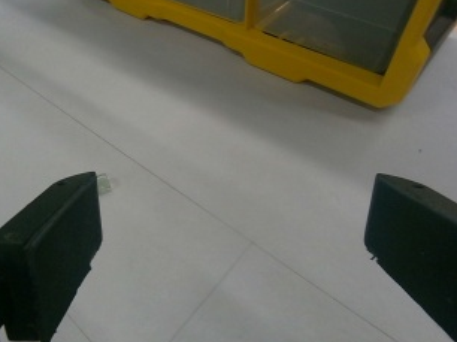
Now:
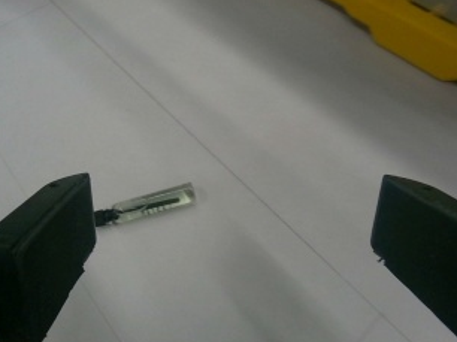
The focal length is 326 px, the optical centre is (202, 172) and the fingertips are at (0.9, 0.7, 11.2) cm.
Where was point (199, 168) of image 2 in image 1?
[114, 165]
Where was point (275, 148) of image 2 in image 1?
[175, 145]
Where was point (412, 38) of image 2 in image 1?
[270, 56]
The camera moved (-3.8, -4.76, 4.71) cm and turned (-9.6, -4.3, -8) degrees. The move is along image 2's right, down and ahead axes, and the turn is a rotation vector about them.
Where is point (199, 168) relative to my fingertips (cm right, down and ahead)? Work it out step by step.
In image 1: (114, 165)
Lens distortion: small
With the camera's turn undone = (114, 165) rotated by (9.6, 4.3, 8) degrees = (144, 100)
Shift in y = 100 - 168 = -68 px
Pixels from centre = 100 - 172 = -72 px
Depth = (focal length * move down - pixels from centre * move ahead) / shift = (326 * (-4.76) - (-72) * 4.71) / (-68) = (-1551.76 - (-339.12)) / (-68) = -1212.64 / (-68) = 17.8 cm
Right of the camera = (x - centre x) * depth / focal length = (199 - 202) * 17.8 / 326 = -0.2 cm
Down from the camera = (y - centre y) * depth / focal length = (168 - 172) * 17.8 / 326 = -0.2 cm
Offset = (right, down, depth) - fingertips = (-0.2, -0.2, 17.8) - (0.9, 0.7, 11.2) = (-1.1, -0.9, 6.6) cm
If I closed now, would that point be between the fingertips? no
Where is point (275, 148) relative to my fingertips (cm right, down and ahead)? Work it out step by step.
In image 1: (175, 145)
Lens distortion: small
With the camera's turn undone = (175, 145) rotated by (9.6, 4.3, 8) degrees = (207, 87)
Shift in x = 207 - 275 = -68 px
Pixels from centre = 207 - 202 = 5 px
Depth = (focal length * move right - pixels from centre * move ahead) / shift = (326 * (-3.8) - 5 * 4.71) / (-68) = (-1238.8 - 23.55) / (-68) = -1262.35 / (-68) = 18.6 cm
Right of the camera = (x - centre x) * depth / focal length = (275 - 202) * 18.6 / 326 = 4.2 cm
Down from the camera = (y - centre y) * depth / focal length = (148 - 172) * 18.6 / 326 = -1.4 cm
Offset = (right, down, depth) - fingertips = (4.2, -1.4, 18.6) - (0.9, 0.7, 11.2) = (3.3, -2.1, 7.4) cm
If I closed now, would that point be between the fingertips? no
